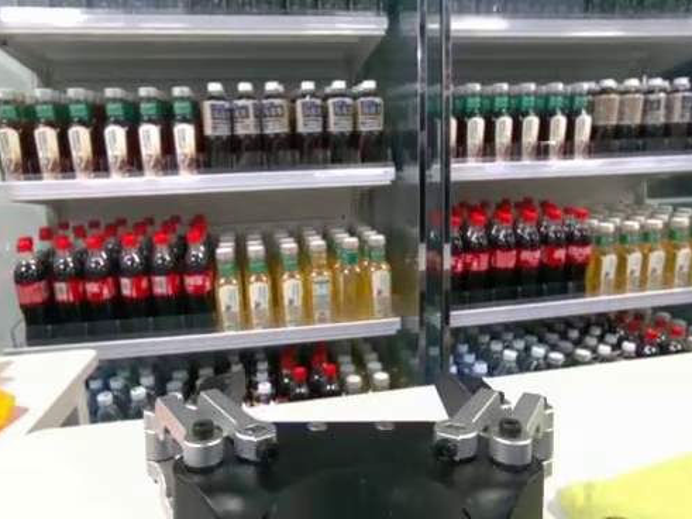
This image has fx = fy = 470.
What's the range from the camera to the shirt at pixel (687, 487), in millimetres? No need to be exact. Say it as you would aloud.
four hundred six millimetres

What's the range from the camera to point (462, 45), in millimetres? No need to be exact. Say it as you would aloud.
one thousand two hundred thirty-three millimetres

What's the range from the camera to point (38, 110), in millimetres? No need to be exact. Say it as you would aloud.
nine hundred twenty-seven millimetres

